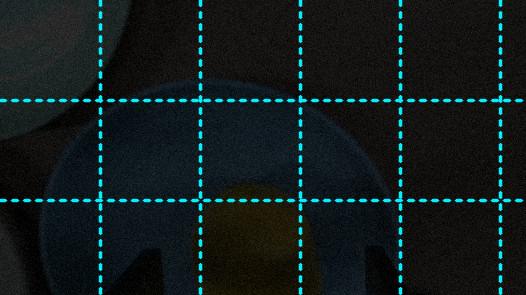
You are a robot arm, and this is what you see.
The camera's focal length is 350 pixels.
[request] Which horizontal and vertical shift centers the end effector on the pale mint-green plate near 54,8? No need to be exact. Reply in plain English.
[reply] 11 cm to the left and 12 cm up in the gripper frame.
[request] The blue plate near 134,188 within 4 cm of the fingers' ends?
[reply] no
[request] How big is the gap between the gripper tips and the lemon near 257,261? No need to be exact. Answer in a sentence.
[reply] It's 2 cm.
